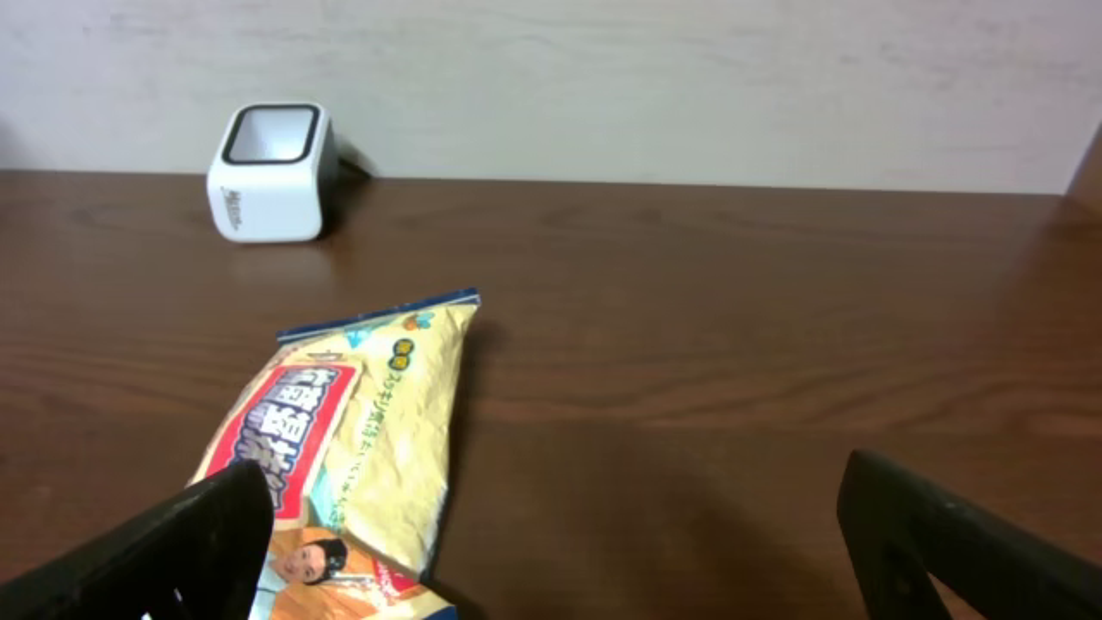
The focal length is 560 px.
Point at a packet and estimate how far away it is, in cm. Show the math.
Position in the image: (338, 415)
Edge pixels: (212, 440), (446, 460)
Span in the image = sqrt((446 - 212)**2 + (460 - 440)**2) = 235 px
True span ~ 9.9 cm
Depth = focal length * true span / span in the image = 560 * 9.9 / 235 = 23.6 cm
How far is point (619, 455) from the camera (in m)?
0.290
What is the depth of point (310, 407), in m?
0.247
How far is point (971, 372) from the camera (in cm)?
34.7
